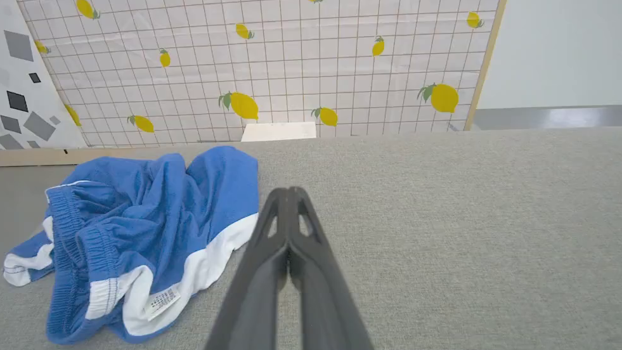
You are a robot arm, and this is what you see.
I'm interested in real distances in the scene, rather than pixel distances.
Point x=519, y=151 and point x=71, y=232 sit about 49.5 cm from each other.
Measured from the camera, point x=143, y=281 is 21.8 cm away.
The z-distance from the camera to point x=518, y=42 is 103.3 cm.
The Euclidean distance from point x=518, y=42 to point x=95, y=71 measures 129.8 cm.
